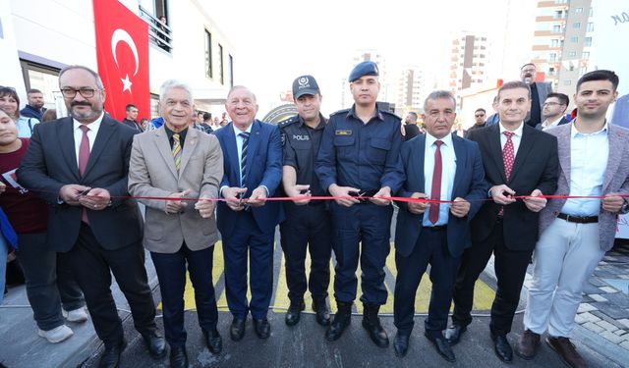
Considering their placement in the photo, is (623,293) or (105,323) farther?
(623,293)

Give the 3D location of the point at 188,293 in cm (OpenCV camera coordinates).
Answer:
(-150, 131, 346)

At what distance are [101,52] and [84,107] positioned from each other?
4059 millimetres

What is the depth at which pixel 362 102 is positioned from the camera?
2.59 meters

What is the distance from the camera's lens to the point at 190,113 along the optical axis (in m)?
2.38

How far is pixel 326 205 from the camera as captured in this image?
2.79m

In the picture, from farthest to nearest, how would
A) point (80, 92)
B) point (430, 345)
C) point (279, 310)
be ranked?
point (279, 310) > point (430, 345) > point (80, 92)

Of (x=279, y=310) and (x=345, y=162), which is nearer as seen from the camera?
(x=345, y=162)

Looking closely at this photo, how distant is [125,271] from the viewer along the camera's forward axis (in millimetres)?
2338

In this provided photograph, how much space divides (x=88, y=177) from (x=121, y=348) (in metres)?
1.50

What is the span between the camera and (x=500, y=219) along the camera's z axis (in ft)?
8.05

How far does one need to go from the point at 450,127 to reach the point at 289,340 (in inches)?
93.6

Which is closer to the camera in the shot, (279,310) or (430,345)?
(430,345)

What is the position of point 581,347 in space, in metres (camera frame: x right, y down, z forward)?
(2.38, 1.46, 2.60)

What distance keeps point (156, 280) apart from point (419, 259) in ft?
10.5

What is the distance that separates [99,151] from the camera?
87.0 inches

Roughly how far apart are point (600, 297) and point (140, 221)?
499cm

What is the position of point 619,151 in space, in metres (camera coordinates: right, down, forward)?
(2.36, -0.25, 2.25)

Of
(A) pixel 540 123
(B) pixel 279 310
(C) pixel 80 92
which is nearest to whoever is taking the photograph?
(C) pixel 80 92

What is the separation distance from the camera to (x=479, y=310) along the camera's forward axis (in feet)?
10.4

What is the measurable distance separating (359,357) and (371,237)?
1.02m

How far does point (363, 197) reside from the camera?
2379mm

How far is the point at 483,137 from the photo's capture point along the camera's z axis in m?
2.54
